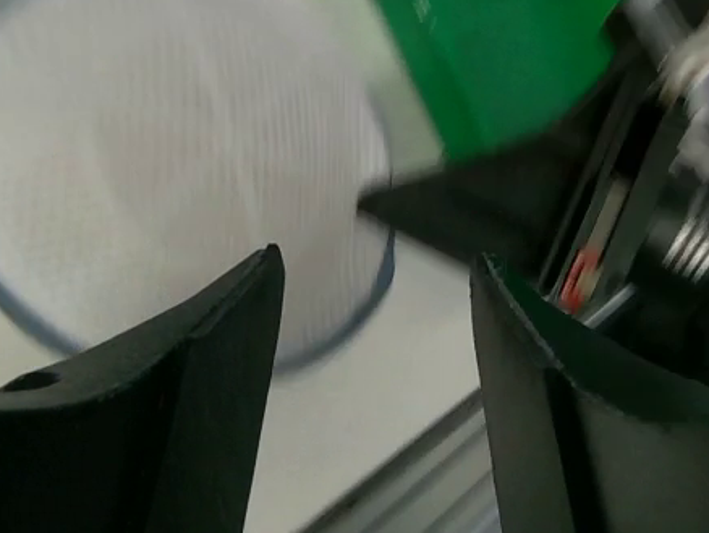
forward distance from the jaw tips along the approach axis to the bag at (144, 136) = 6 cm
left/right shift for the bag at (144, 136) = left: 7 cm
